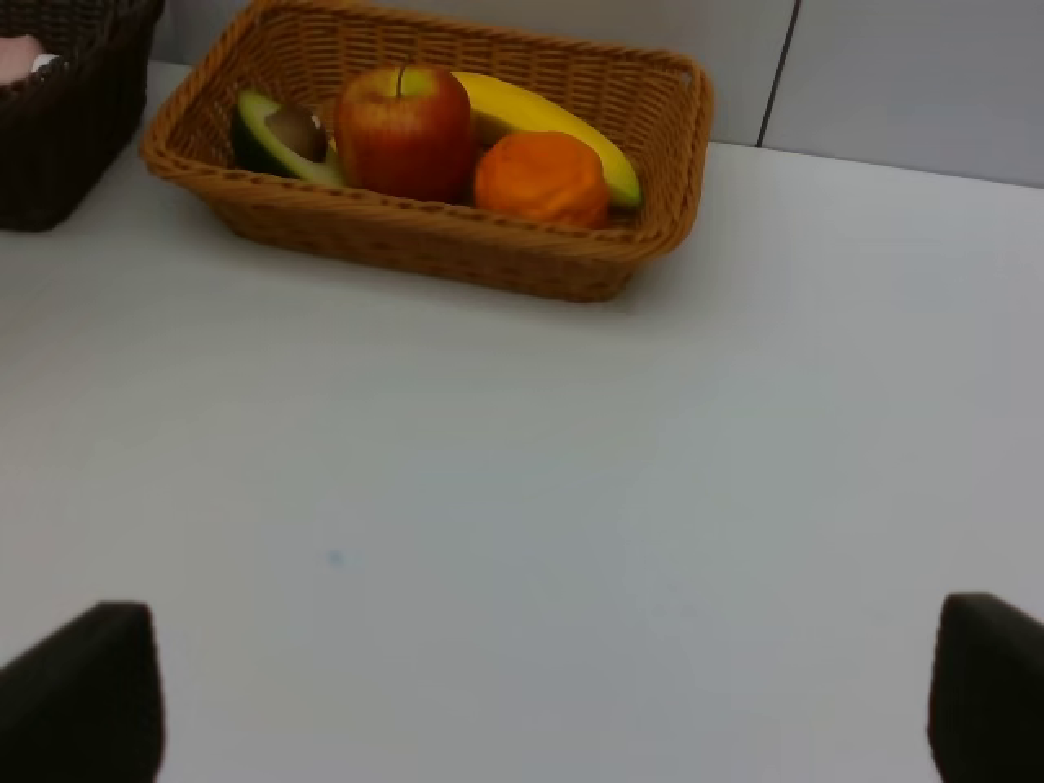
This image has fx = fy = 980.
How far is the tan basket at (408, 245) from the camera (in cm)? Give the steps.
Real size ≈ 29.4 cm
Edge pixels: (168, 100), (700, 190)
Size in pixels = √((700 - 168)² + (190 - 100)²) = 540 px
Depth = focal length × real size / size in pixels = 980 × 29.4 / 540 = 53.4 cm
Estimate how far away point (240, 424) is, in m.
0.487
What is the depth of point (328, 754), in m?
0.378
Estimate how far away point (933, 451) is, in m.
0.500
